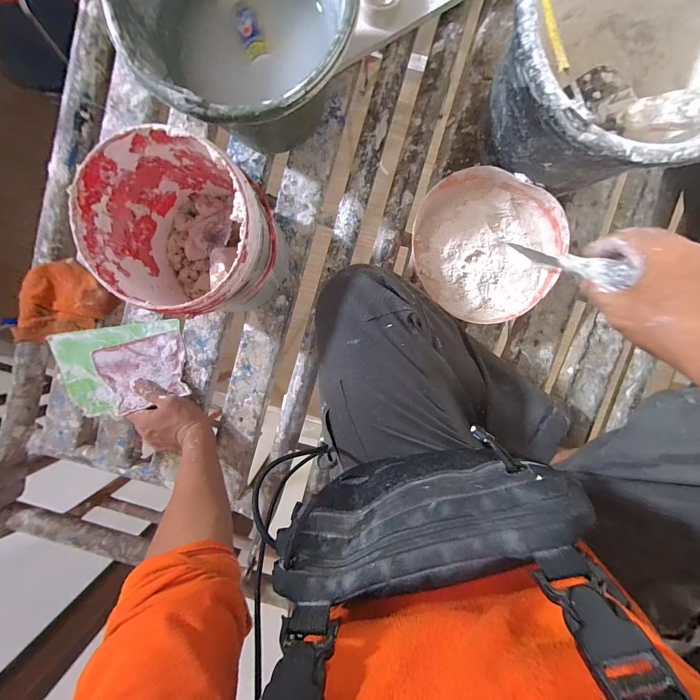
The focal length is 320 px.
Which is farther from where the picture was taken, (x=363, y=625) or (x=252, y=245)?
(x=252, y=245)

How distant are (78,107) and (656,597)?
3.135 feet

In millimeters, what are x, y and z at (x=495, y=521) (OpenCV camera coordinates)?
(102, 120, 221)

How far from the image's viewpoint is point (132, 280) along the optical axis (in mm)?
369

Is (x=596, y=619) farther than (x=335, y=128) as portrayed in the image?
No

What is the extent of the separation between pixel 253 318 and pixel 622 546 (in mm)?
538

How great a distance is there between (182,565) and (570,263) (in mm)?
503

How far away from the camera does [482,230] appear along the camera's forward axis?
47.3 centimetres

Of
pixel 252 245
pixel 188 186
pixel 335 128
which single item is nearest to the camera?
pixel 252 245

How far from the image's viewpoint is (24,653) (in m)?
0.612

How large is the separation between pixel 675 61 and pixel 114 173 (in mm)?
657

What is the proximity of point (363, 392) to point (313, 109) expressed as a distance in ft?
1.442

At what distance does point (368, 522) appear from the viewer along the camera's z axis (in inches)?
10.02

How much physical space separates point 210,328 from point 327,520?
1.215ft

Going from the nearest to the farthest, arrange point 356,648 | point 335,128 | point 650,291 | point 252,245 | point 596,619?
point 596,619 → point 356,648 → point 650,291 → point 252,245 → point 335,128

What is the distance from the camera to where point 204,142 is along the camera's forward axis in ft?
0.985

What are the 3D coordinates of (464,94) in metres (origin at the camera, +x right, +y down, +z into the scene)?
(0.174, -0.388, 0.480)

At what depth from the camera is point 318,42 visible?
39.9 centimetres

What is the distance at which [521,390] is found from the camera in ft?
1.502

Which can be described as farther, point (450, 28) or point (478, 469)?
point (450, 28)

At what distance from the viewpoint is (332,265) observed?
490 millimetres

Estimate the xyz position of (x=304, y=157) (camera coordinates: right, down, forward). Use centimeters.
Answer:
(-6.9, -29.3, 48.1)

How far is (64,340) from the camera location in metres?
0.474
